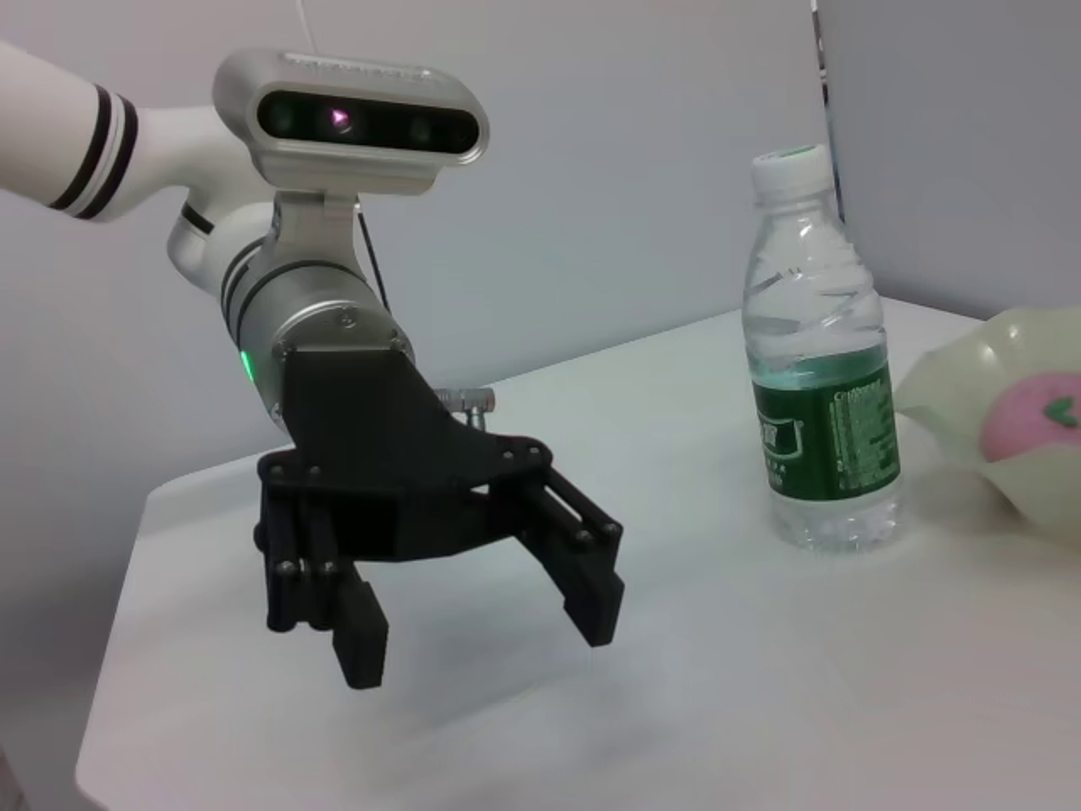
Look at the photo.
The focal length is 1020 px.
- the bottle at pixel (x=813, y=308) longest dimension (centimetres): 17.7
